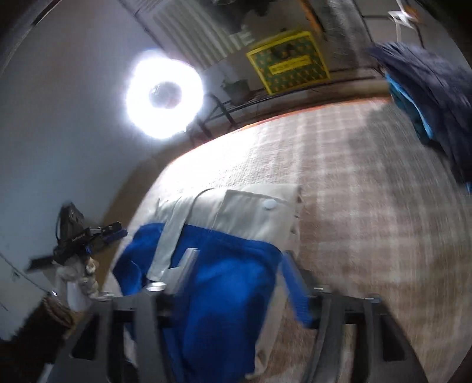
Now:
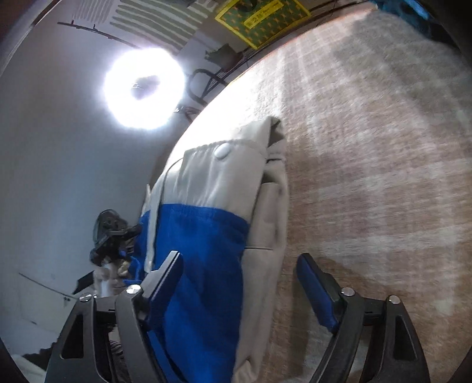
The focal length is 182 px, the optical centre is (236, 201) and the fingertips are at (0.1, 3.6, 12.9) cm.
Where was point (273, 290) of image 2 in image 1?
[284, 304]
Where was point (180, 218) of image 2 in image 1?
[221, 244]
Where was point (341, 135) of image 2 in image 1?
[340, 209]
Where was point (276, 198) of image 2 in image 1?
[293, 244]
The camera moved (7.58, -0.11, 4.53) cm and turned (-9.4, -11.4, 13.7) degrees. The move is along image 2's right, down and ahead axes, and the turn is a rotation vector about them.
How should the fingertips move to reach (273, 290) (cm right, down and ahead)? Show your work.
Same point in image 1: (284, 304)
Lens distortion: too large to triangulate
Depth ~ 11.7 cm
Right of the camera ~ 2.6 cm
Down from the camera ~ 6.4 cm
Offset = (right, down, depth) - fingertips = (2.6, 6.4, 11.7) - (0.1, 3.6, 12.9) = (2.5, 2.8, -1.2) cm
Between the fingers? no
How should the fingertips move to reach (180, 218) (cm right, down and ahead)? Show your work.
Same point in image 1: (221, 244)
Lens distortion: small
Corrected for the turn = (221, 244) rotated by (9.4, 11.4, -13.7) degrees = (264, 212)
Disparity in x = 264 - 180 = 84 px
Pixels from centre = 264 - 236 = 28 px
Depth = (focal length * move right - pixels from centre * move ahead) / disparity = (182 * 7.58 - 28 * 4.53) / 84 = (1379.56 - 126.84) / 84 = 1252.72 / 84 = 14.9 cm
Right of the camera ~ -4.8 cm
Down from the camera ~ 1.5 cm
Offset = (right, down, depth) - fingertips = (-4.8, 1.5, 14.9) - (0.1, 3.6, 12.9) = (-4.9, -2.1, 2.0) cm
Between the fingers? no
